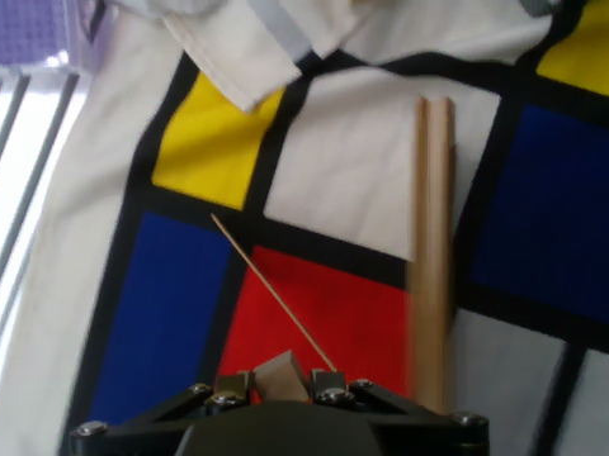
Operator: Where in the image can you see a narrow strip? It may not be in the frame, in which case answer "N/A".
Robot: (273, 291)
